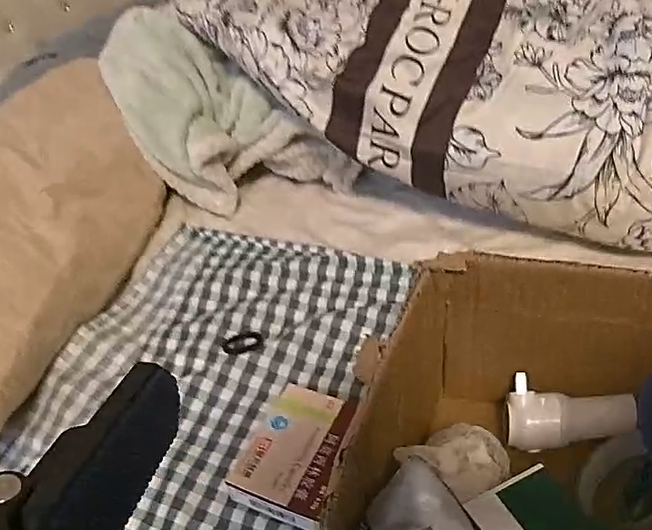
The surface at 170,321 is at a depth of 54.0 centimetres.
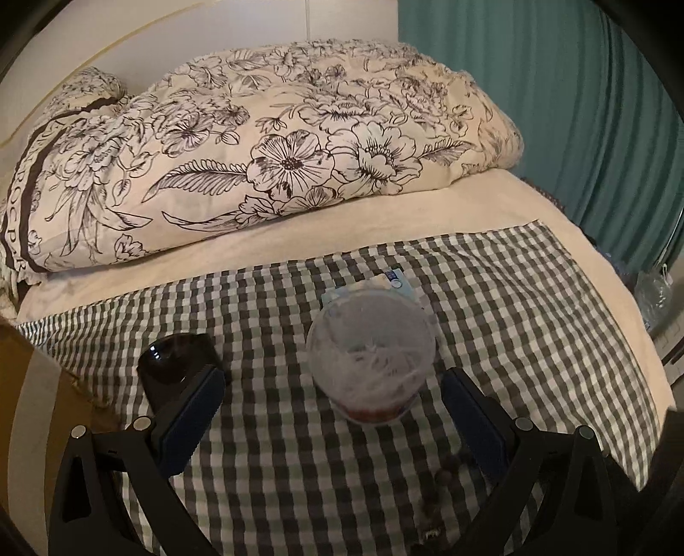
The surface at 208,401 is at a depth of 9.2 centimetres.
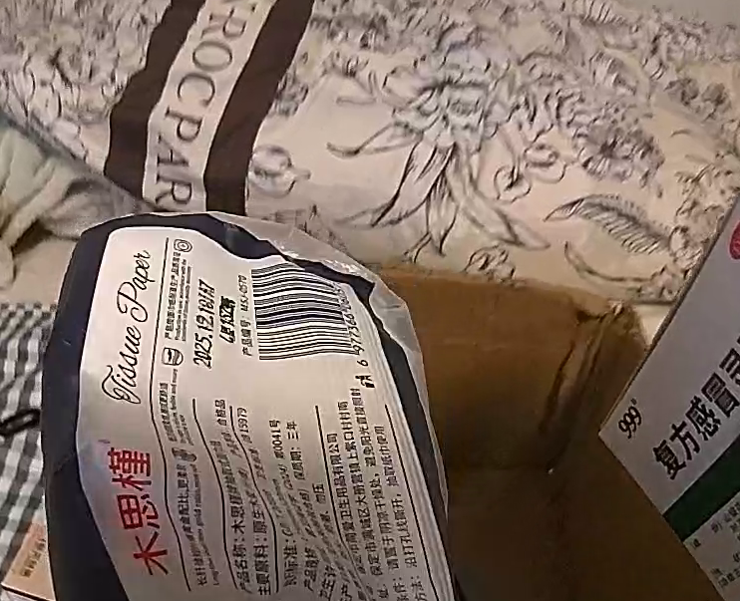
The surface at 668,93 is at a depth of 70.5 centimetres.
